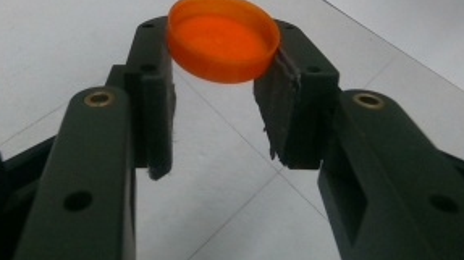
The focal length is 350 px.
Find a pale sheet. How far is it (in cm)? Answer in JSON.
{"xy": [445, 8], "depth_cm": 21.5}
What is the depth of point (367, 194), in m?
0.065
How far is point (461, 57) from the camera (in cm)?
19.4
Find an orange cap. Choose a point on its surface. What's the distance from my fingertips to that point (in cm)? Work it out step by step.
Where the fingertips would meet: pixel (206, 65), depth ~ 10.8 cm
Orange cap: pixel (222, 37), depth ~ 10.6 cm
Ahead = object depth - fingertip depth = 10.6 - 10.8 = -0.2 cm
Right of the fingertips ~ 0.5 cm
Down from the fingertips ~ -0.8 cm
Distance = sqrt(ahead**2 + right**2 + down**2) = sqrt((-0.2)**2 + 0.5**2 + (-0.8)**2) = 1.0 cm
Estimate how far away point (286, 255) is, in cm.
13.8
